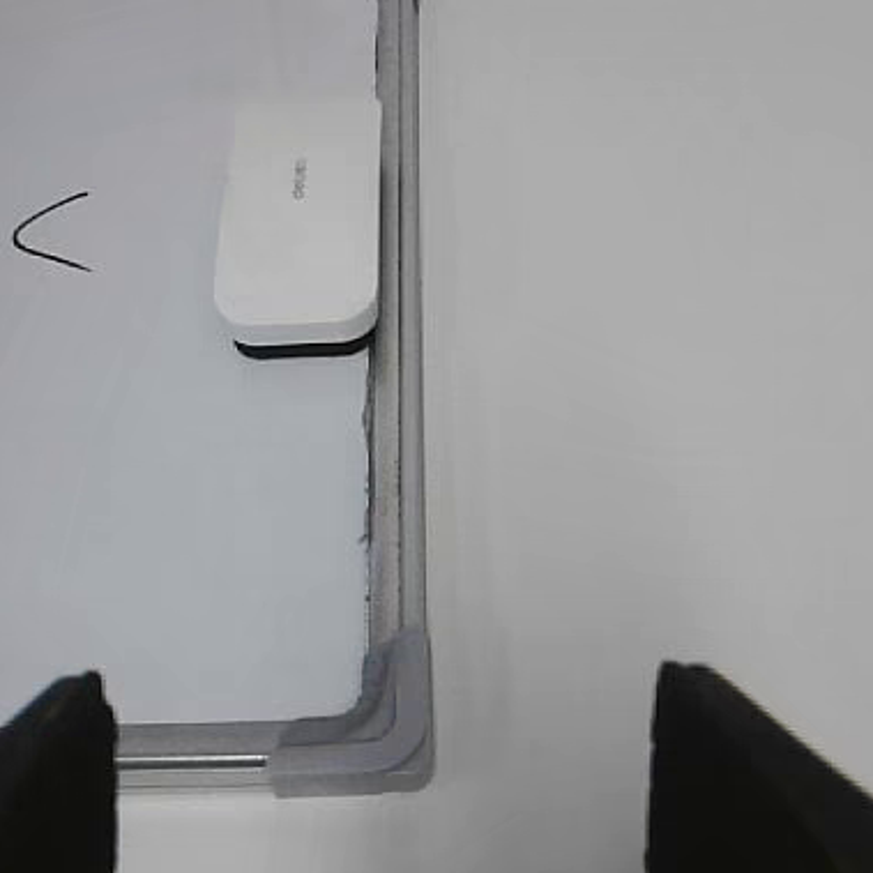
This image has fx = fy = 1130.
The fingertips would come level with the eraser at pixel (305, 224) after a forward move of 12.9 inches.
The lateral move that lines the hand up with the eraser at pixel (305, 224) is 0.8 inches left.
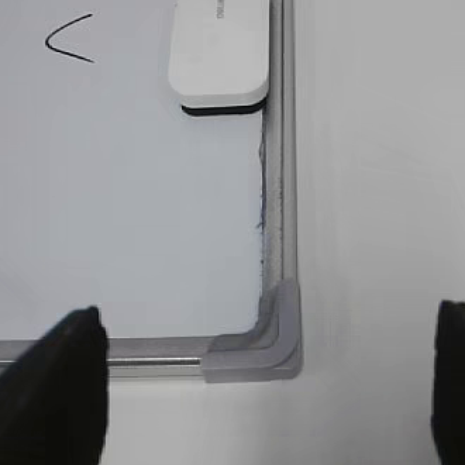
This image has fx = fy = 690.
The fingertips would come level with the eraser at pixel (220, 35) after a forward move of 12.9 inches.
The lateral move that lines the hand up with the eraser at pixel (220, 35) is 0.9 inches left.
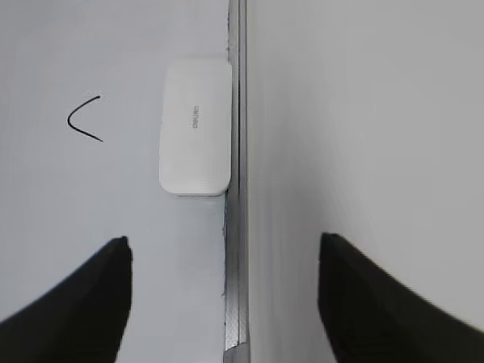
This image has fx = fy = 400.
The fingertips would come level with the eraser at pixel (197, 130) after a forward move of 9.4 inches.
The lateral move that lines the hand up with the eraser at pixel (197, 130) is 0.7 inches left.
